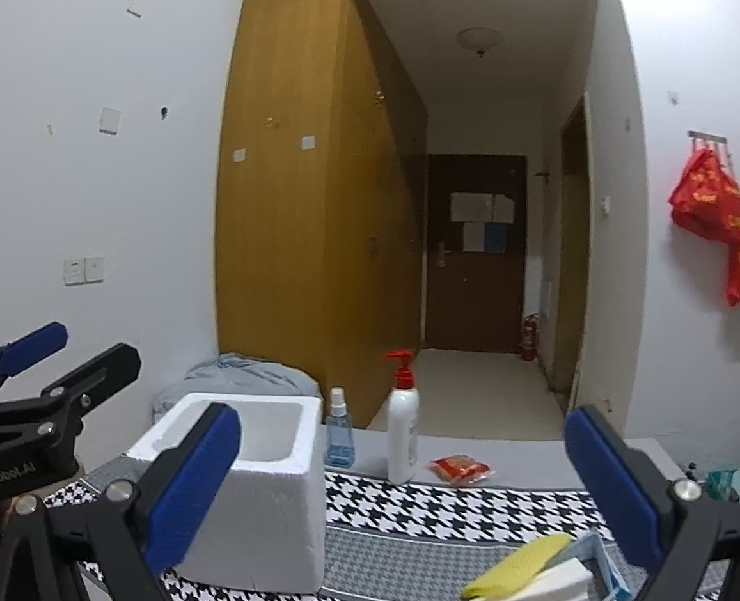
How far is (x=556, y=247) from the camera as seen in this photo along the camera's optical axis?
2.944 metres

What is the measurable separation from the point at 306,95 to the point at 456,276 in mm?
2785

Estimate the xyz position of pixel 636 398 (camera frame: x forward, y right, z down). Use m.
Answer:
(1.222, 1.017, 0.384)

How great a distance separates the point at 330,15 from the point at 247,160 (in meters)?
0.806

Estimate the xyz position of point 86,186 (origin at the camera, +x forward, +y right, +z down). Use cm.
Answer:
(104.2, -98.3, -37.9)

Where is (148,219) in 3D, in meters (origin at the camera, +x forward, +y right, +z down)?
(1.360, -0.889, -0.314)

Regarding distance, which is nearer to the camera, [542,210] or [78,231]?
[78,231]

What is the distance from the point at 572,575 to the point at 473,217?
3.880m

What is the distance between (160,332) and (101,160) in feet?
2.393

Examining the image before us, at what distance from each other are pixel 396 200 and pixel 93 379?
277.4 centimetres

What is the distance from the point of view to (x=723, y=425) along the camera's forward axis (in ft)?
3.587

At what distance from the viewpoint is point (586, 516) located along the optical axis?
407mm

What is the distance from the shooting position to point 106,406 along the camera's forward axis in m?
1.171

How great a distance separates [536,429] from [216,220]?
2.193 metres

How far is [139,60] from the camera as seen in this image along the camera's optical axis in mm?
1126

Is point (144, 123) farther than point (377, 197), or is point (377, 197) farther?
point (377, 197)

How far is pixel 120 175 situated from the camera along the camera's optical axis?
1.189m

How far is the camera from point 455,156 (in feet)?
12.616

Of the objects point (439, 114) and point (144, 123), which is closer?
point (144, 123)

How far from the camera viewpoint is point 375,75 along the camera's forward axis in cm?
206.4

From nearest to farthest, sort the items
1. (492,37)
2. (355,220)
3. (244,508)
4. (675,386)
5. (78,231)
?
1. (244,508)
2. (78,231)
3. (675,386)
4. (355,220)
5. (492,37)

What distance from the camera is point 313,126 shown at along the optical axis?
157.6 cm

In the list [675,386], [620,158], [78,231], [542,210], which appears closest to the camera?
[78,231]
